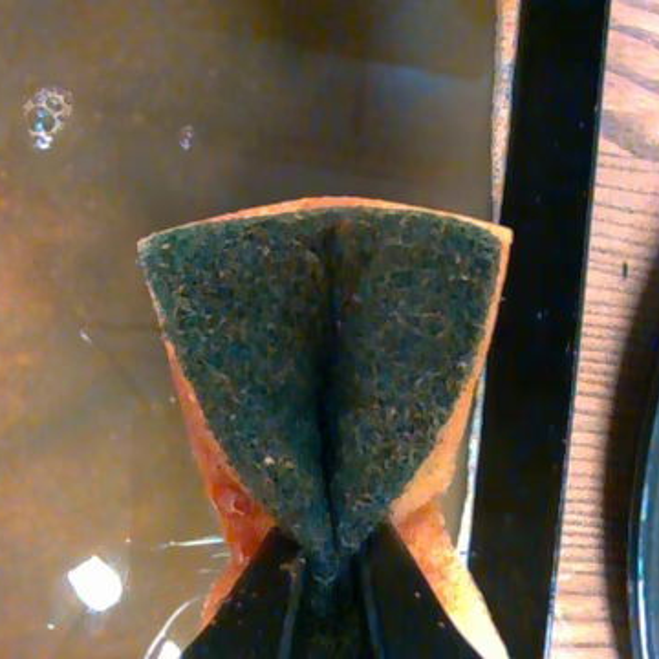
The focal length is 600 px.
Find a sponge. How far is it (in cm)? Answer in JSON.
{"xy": [328, 295], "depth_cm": 9.1}
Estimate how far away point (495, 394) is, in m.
0.163
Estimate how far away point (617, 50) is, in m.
0.183
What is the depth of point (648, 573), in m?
0.167
